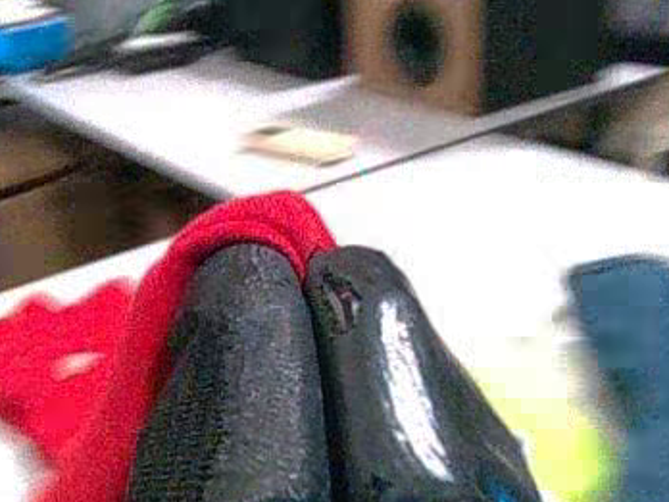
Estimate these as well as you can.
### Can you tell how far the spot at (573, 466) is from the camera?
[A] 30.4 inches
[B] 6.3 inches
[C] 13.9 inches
C

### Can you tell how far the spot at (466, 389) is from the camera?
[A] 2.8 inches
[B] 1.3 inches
A

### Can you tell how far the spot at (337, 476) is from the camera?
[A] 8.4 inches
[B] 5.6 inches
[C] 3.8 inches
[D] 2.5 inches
D

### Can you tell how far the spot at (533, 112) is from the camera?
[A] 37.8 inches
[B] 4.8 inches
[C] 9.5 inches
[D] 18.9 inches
A

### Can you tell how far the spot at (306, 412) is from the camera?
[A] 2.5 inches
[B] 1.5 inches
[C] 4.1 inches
A

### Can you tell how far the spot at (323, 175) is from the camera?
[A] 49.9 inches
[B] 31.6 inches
B

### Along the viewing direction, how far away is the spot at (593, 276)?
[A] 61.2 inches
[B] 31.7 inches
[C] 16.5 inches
C

